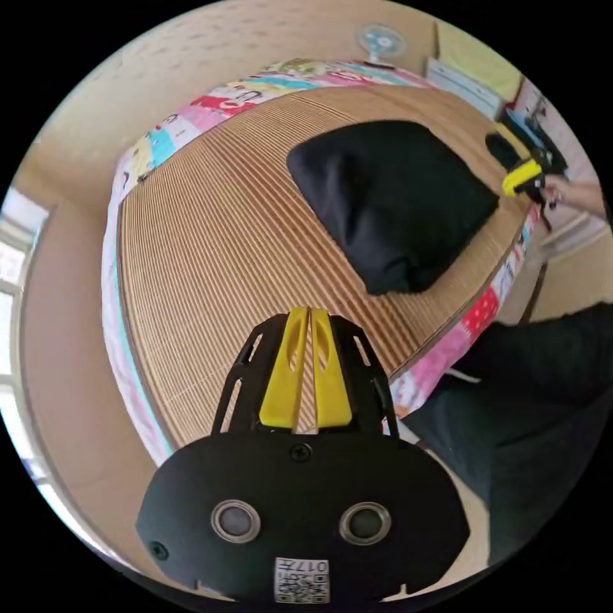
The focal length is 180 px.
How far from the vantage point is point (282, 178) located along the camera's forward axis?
255mm

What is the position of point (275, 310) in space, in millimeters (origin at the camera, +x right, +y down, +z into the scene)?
(-42, -3, 223)

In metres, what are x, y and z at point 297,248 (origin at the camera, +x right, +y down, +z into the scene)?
(-0.015, -0.086, 0.234)

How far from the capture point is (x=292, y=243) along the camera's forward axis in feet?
0.772

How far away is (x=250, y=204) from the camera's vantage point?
0.249 meters

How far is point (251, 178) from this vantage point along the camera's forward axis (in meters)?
0.258

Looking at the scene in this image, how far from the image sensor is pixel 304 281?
22.9 cm

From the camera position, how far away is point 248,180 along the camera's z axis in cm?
25.8

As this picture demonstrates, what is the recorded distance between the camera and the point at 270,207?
247 millimetres

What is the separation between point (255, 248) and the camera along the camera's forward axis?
0.238 metres

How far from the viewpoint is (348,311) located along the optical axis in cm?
22.1
